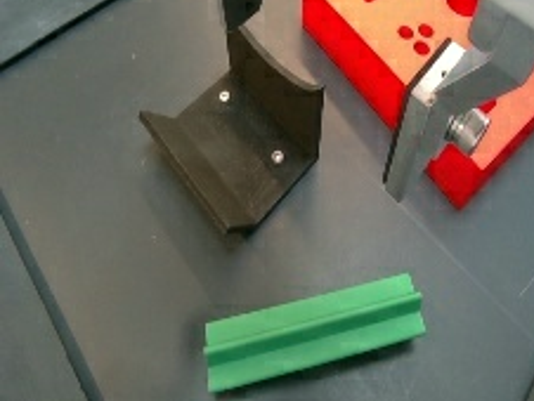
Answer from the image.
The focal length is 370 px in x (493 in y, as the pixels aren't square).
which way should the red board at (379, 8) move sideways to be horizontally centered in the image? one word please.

left

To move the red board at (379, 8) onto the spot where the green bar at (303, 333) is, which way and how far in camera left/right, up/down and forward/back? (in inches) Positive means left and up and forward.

[+3.0, -7.9, -4.5]

